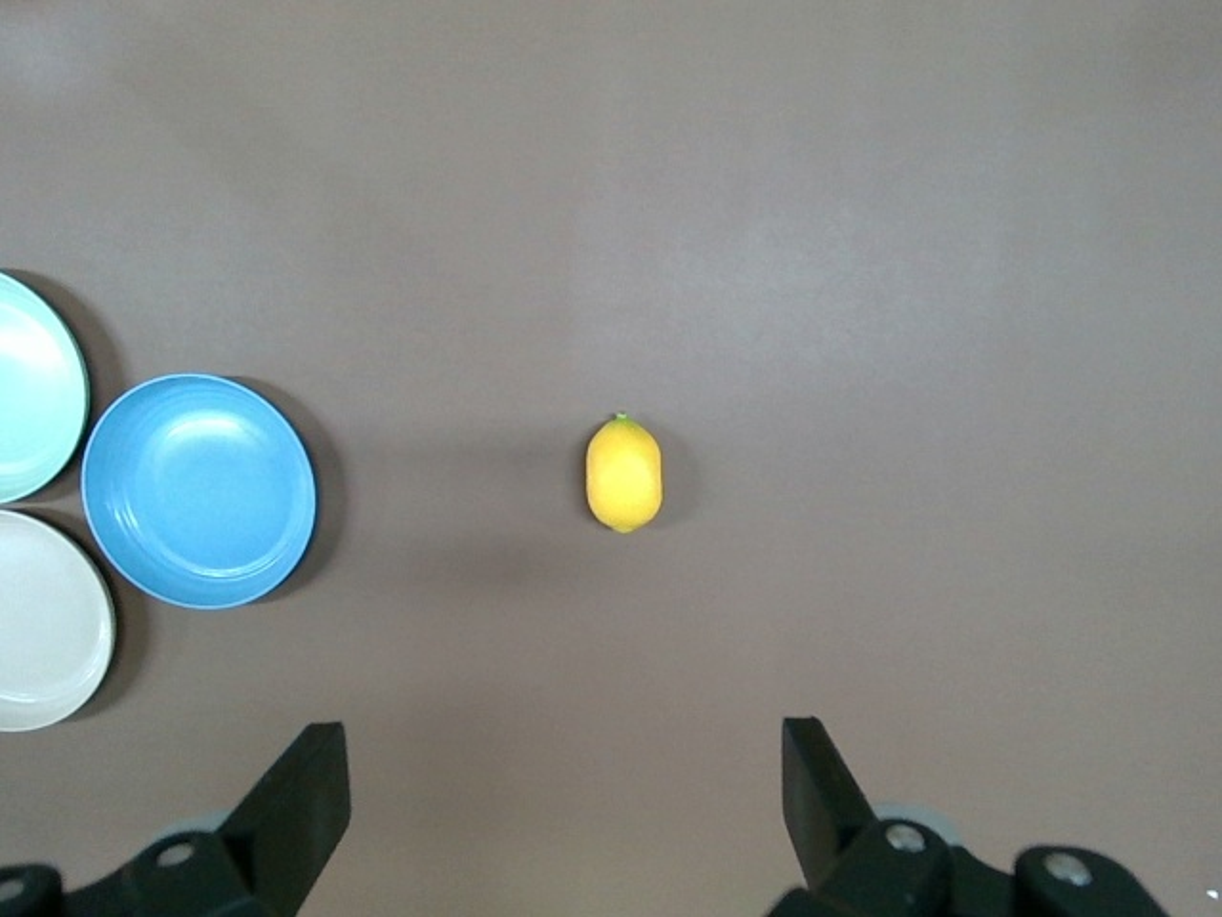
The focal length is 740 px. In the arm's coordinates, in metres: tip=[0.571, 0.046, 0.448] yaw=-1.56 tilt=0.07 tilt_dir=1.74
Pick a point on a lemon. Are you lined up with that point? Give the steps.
Lemon: at (621, 457)
Going straight down, the gripper lands at: (629, 476)
Gap right in the image ≈ -0.006 m
Gap up in the image ≈ 0.014 m
Image right, in the arm's axes = (cos(yaw), sin(yaw)) = (cos(-1.56), sin(-1.56)) = (0.011, -1.000)
Image up, in the arm's axes = (-sin(yaw), cos(yaw)) = (1.000, 0.011)
Move = gap right * image right + gap up * image up = -0.006 * (0.011, -1.000) + 0.014 * (1.000, 0.011) = (0.014, 0.006) m
Goal = tip + move = (0.571, 0.046) + (0.014, 0.006) = (0.585, 0.052) m
Distance to move = sqrt(0.014^2 + 0.006^2) = 0.015 m
Lined up (within 0.02 m)? 0.015 < 0.02, so yes
